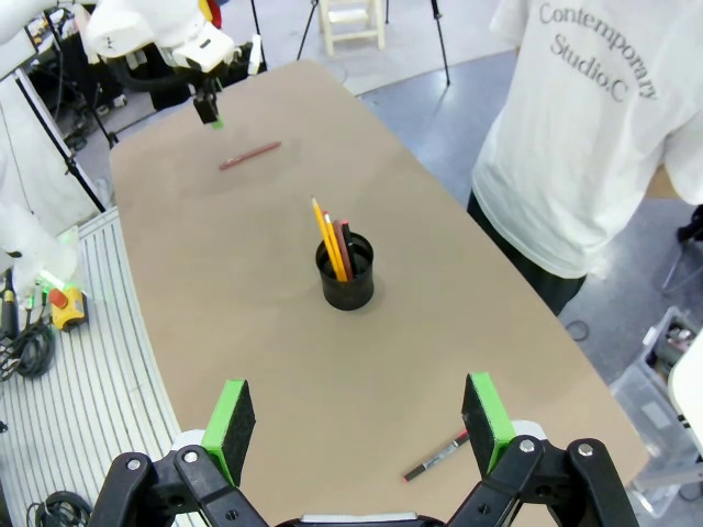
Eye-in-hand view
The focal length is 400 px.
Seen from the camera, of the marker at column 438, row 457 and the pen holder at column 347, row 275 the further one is the pen holder.
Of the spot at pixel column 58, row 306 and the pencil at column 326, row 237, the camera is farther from the spot at pixel column 58, row 306.
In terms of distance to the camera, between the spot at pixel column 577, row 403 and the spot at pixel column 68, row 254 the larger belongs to the spot at pixel column 68, row 254.
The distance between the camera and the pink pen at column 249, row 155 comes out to 808 mm.
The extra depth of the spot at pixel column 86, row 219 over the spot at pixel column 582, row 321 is 369 mm.
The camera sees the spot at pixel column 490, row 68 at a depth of 2460 mm.
